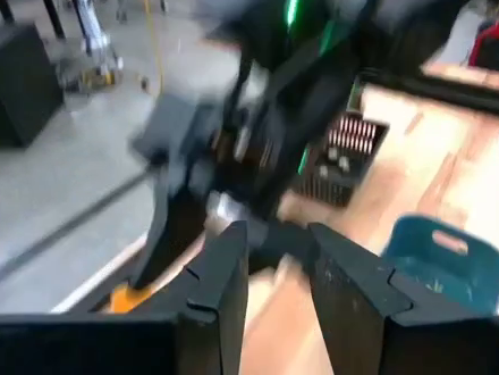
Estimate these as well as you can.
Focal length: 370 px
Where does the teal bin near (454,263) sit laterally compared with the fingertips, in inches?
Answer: That's 7.9 inches right.
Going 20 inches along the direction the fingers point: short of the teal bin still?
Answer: no
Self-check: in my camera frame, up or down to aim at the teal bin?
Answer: It has to go down to point at the teal bin.
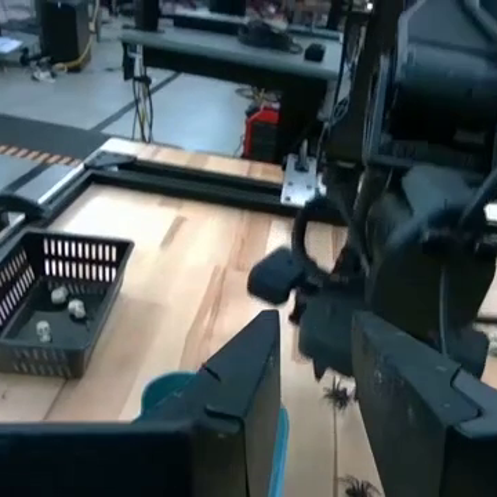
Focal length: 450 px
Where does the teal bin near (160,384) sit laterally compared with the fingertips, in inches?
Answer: That's 3.7 inches left.
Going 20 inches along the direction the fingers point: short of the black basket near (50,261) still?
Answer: no
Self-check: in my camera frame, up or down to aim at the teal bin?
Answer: It has to go down to point at the teal bin.
